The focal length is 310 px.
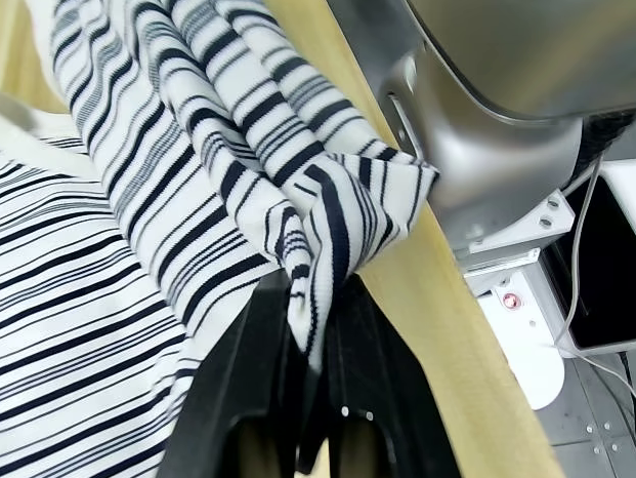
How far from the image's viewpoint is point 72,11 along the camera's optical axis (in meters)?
0.19

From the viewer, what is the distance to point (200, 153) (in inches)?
4.95

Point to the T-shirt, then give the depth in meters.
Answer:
[308,231], 0.075 meters

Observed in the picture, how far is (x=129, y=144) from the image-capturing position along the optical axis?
149 millimetres

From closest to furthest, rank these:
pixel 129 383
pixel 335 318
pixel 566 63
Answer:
pixel 335 318 < pixel 566 63 < pixel 129 383

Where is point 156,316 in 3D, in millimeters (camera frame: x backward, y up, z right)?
(-133, -33, -70)

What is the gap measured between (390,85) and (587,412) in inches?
37.88

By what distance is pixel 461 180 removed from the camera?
172 mm

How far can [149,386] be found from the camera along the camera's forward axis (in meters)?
0.12

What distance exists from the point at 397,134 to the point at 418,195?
9.6cm

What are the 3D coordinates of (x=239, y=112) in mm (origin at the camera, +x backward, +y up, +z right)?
(-129, 51, -32)

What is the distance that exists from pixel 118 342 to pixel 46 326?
0.115ft

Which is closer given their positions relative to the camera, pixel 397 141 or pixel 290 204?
pixel 290 204

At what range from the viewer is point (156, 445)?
0.11 metres

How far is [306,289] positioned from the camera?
0.211ft

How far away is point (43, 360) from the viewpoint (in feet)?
0.42

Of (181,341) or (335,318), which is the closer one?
(335,318)
